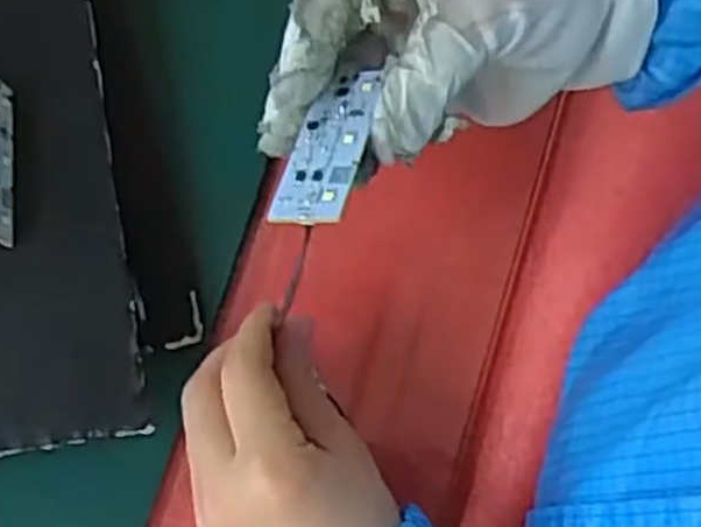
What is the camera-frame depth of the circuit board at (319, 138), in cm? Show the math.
Opposite edges: (364, 70), (305, 226)
Real size across the view ~ 5.3 cm
Apparent size = sqrt((364 - 305)**2 + (226 - 70)**2) = 167 px
Focal length ~ 930 px
Distance from the camera = focal length * real size / apparent size = 930 * 5.3 / 167 = 29.5 cm
